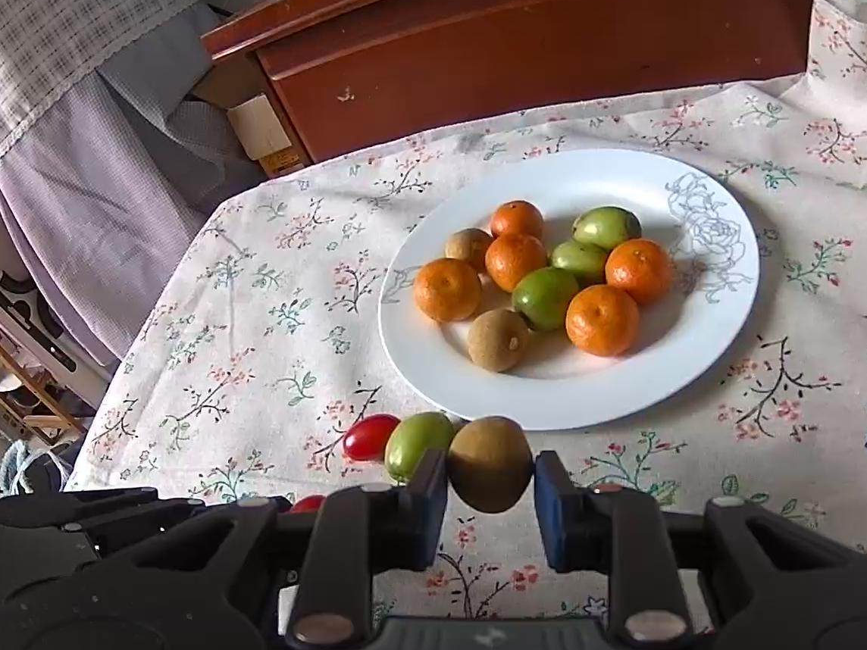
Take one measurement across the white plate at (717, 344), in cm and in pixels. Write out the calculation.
True span ≈ 20.2 cm
Edge pixels: (379, 334), (760, 245)
Span in the image = √((760 - 379)² + (334 - 245)²) = 391 px
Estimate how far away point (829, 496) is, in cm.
18.0
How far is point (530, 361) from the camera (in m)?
0.265
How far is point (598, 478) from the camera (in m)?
0.217
